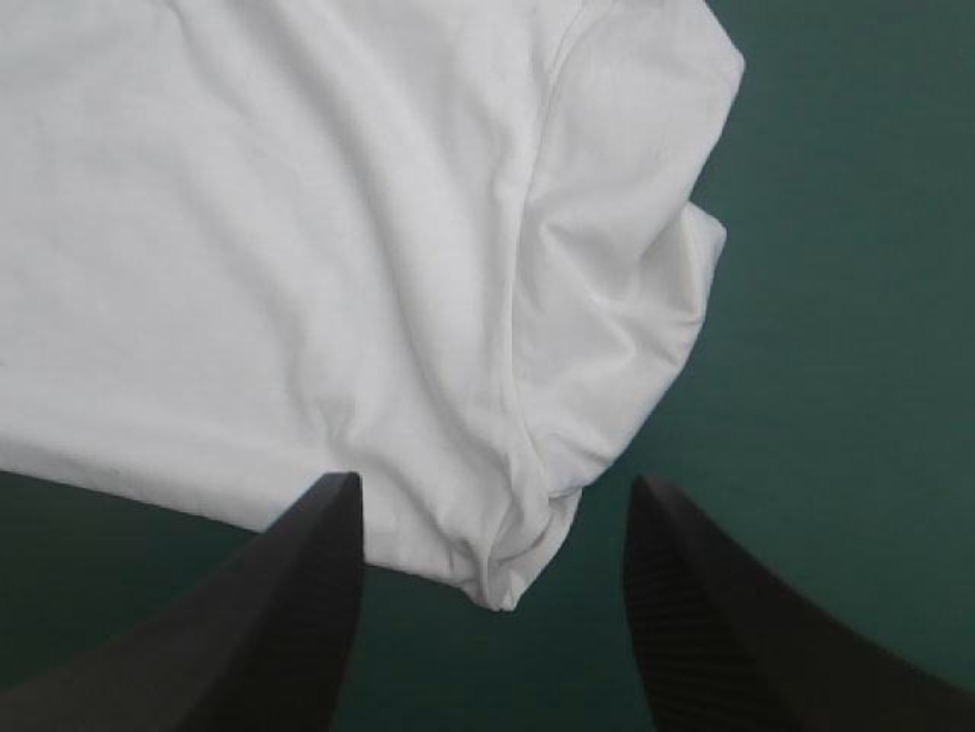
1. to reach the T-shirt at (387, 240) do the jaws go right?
nope
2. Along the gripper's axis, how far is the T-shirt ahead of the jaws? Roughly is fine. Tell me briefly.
Still 0.21 m.
